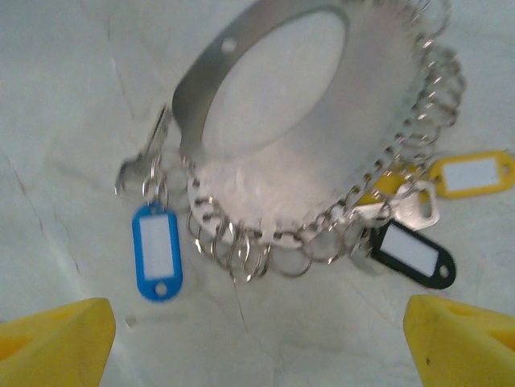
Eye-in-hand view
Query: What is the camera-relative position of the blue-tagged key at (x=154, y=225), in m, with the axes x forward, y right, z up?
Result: (0.160, -0.050, -0.016)
